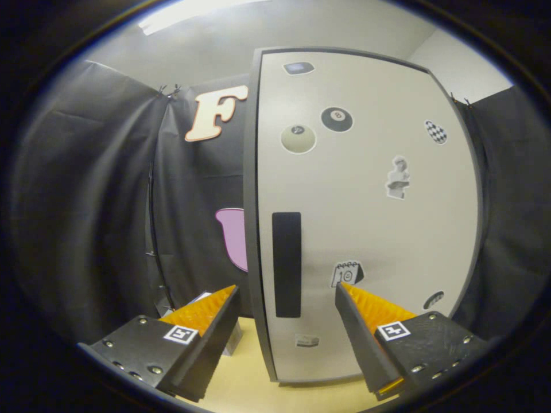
Is the spot at (306, 80) more in the foreground than the spot at (140, 151)? Yes
Is the spot at (387, 281) more in the foreground than the spot at (155, 280)? Yes
what is distance of the spot at (142, 250) to the camera 0.706m
Say the depth of the spot at (140, 168). 0.702m
Estimate depth: the spot at (155, 133). 0.754m
Measure how far the spot at (155, 133) and the spot at (387, 281) are from each other. 1.101m
Between the spot at (155, 280) and the spot at (142, 250), how far is it? 0.179m
